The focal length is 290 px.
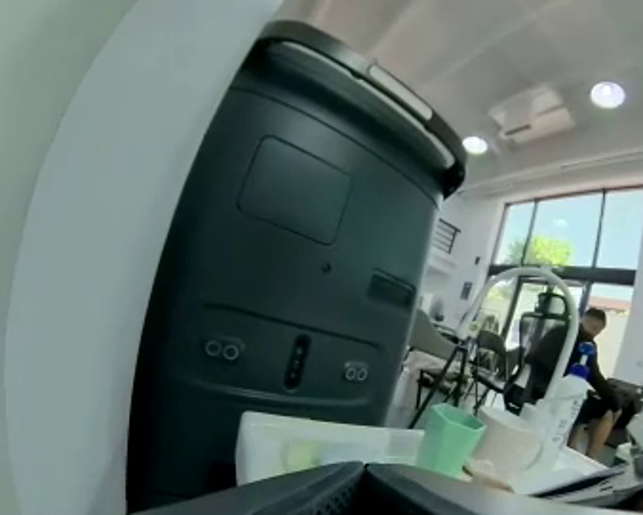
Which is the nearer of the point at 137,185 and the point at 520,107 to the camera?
the point at 137,185

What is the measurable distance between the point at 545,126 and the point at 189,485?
6.348 meters

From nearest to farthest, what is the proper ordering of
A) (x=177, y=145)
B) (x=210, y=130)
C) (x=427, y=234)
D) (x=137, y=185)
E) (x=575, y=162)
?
(x=137, y=185) < (x=177, y=145) < (x=210, y=130) < (x=427, y=234) < (x=575, y=162)

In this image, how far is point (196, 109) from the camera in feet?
0.901

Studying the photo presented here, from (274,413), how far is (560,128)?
6.194 metres

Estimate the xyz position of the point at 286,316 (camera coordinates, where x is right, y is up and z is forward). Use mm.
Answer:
(-53, -86, 420)

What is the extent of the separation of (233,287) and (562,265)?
20.096ft

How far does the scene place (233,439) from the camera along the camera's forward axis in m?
0.374

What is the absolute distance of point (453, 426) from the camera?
0.828 feet

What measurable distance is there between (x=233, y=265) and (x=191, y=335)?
11.2 centimetres

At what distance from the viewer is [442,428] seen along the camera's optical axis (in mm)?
259

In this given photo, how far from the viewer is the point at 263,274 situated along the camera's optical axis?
40.9 cm

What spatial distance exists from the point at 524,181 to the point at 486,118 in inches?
64.64

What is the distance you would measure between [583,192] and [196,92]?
669.0 cm

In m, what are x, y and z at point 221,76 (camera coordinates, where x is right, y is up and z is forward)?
(-0.111, 0.202, 0.303)

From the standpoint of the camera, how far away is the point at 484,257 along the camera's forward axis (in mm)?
6005

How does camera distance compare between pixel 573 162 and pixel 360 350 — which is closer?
pixel 360 350

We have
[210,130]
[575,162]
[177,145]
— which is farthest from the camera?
[575,162]

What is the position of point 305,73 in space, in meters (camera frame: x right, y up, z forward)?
(-0.031, 0.296, 0.443)

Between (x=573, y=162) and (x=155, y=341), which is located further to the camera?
(x=573, y=162)

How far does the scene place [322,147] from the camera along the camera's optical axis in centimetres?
44.9

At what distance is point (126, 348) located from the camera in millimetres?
260

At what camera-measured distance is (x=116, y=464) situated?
9.63 inches
